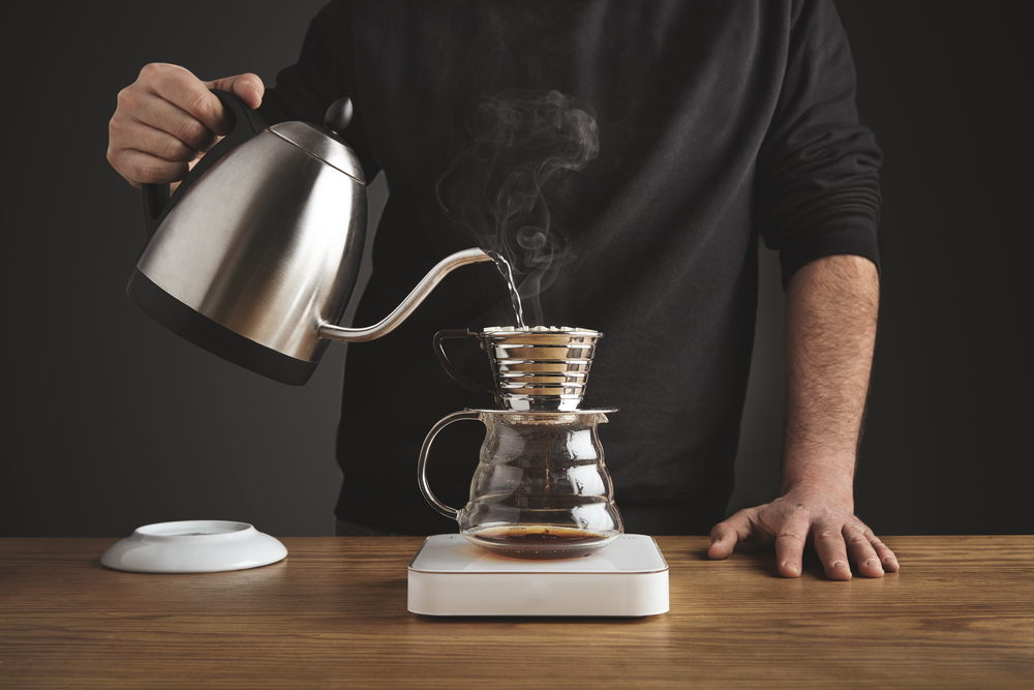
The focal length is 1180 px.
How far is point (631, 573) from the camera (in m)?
0.66
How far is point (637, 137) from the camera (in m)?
1.10
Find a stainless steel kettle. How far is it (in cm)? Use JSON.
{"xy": [266, 246], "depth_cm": 78.4}
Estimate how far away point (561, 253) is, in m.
1.10
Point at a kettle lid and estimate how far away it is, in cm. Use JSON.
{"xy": [322, 146], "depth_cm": 81.0}
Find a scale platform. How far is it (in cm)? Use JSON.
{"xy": [538, 581], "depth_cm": 66.8}
